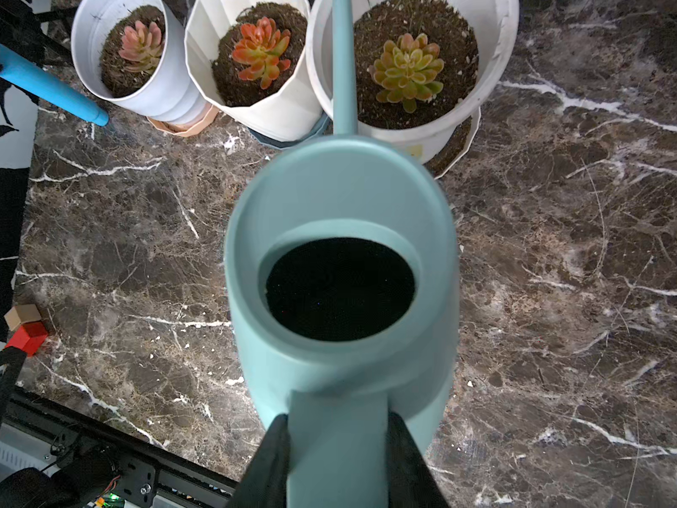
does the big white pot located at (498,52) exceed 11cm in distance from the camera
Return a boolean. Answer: True
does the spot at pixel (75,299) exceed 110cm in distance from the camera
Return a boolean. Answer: False
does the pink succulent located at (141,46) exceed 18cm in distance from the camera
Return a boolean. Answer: True
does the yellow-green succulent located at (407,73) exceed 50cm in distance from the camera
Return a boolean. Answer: False
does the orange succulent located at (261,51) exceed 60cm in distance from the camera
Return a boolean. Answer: False
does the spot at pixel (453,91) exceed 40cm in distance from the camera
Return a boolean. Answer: False
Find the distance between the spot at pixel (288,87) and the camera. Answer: ~27.4cm
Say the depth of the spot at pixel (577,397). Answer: ~33.1cm
